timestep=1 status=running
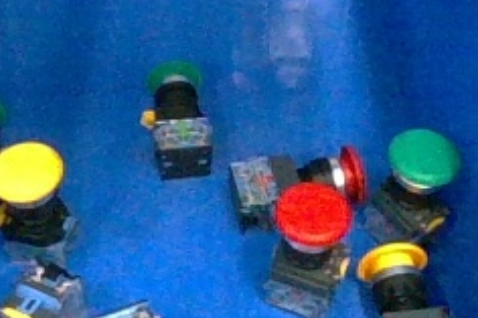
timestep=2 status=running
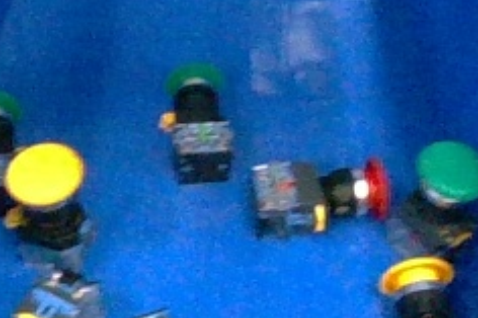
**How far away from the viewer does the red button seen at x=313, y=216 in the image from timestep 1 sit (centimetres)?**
41.5

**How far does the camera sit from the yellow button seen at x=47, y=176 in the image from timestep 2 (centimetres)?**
42.7

